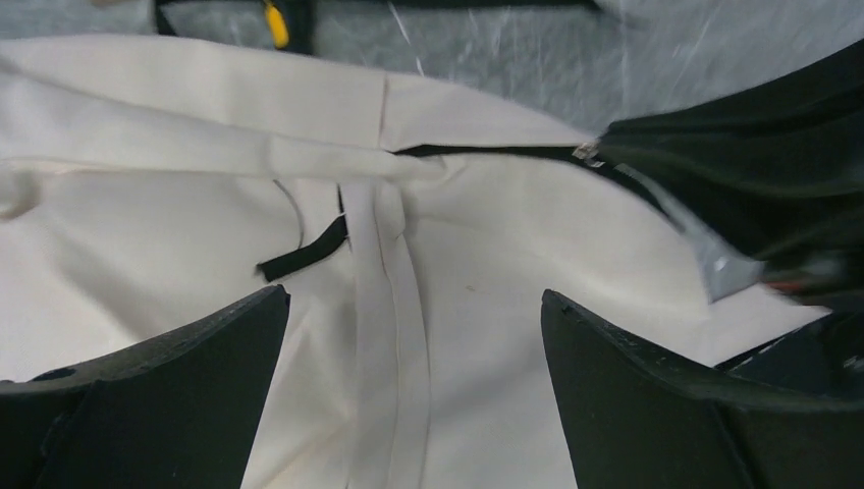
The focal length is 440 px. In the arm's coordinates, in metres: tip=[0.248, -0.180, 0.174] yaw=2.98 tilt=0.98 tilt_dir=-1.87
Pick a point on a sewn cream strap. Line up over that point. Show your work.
Sewn cream strap: at (387, 307)
Where the gripper would land: (393, 294)
Error right in the image: about -0.002 m
Error up in the image: about -0.005 m
Image right, in the arm's axes = (cos(yaw), sin(yaw)) = (cos(2.98), sin(2.98)) = (-0.987, 0.161)
Image up, in the arm's axes = (-sin(yaw), cos(yaw)) = (-0.161, -0.987)
Move = error right * image right + error up * image up = -0.002 * (-0.987, 0.161) + (-0.005) * (-0.161, -0.987) = (0.003, 0.005) m
Target = tip + move = (0.248, -0.180) + (0.003, 0.005) = (0.251, -0.175) m
Distance to move = sqrt(0.003^2 + 0.005^2) = 0.006 m
Lined up before the move (within 0.02 m)? 0.006 < 0.02, so yes
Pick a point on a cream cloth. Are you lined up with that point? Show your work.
Cream cloth: at (204, 234)
Where the gripper would land: (393, 294)
Error right in the image: about -0.084 m
Error up in the image: about 0.026 m
Image right, in the arm's axes = (cos(yaw), sin(yaw)) = (cos(2.98), sin(2.98)) = (-0.987, 0.161)
Image up, in the arm's axes = (-sin(yaw), cos(yaw)) = (-0.161, -0.987)
Move = error right * image right + error up * image up = -0.084 * (-0.987, 0.161) + 0.026 * (-0.161, -0.987) = (0.079, -0.039) m
Target = tip + move = (0.248, -0.180) + (0.079, -0.039) = (0.327, -0.219) m
Distance to move = sqrt(0.079^2 + (-0.039)^2) = 0.088 m
Lined up (within 0.02 m)? 0.088 >= 0.02, so no
